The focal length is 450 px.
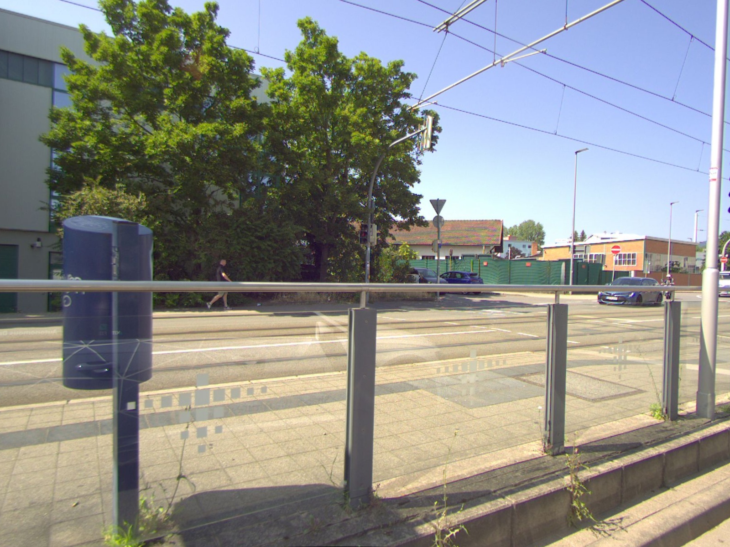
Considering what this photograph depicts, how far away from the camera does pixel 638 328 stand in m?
10.7

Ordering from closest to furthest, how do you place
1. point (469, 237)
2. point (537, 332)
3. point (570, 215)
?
point (537, 332) < point (570, 215) < point (469, 237)

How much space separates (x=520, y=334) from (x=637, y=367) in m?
3.94

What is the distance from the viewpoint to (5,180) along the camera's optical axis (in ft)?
56.1

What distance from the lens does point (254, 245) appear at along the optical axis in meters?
16.3

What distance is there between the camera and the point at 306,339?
7.55m

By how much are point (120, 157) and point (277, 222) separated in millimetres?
5614

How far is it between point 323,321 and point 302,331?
198 centimetres

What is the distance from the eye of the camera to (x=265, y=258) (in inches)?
658

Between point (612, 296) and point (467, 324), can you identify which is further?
point (612, 296)

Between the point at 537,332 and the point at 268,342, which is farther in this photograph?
the point at 268,342

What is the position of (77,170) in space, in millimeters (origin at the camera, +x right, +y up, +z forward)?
(-9650, 3325, 14615)

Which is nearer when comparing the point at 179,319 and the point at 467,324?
the point at 467,324

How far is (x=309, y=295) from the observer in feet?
59.4

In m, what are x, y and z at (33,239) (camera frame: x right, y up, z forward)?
(-13.56, 1.33, 17.63)

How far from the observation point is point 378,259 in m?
24.2

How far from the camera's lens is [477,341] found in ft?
26.8

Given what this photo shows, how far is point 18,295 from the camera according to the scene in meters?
17.5

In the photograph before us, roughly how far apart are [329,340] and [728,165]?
776 centimetres

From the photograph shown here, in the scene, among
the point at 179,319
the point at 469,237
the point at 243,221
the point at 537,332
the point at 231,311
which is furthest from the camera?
the point at 469,237

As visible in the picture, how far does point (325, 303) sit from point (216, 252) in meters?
5.19

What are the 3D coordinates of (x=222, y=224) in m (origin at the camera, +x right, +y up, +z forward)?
(-5.14, 1.69, 15.89)

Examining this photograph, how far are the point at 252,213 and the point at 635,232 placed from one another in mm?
50808
